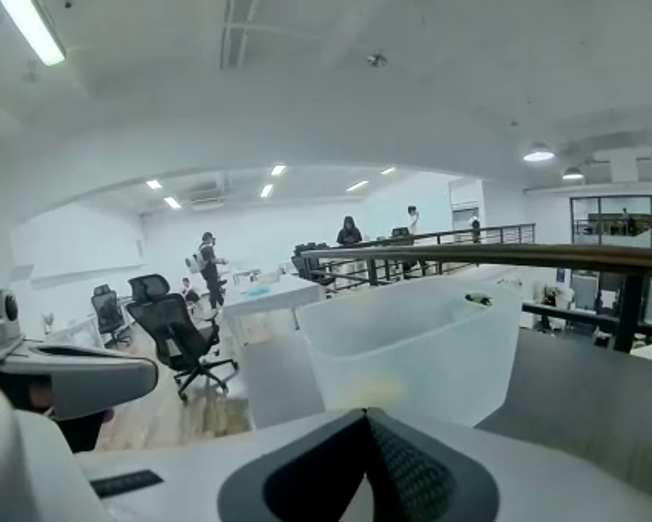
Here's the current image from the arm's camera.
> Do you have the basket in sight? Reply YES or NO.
YES
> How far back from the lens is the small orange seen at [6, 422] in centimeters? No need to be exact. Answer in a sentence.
This photo doesn't show any small orange.
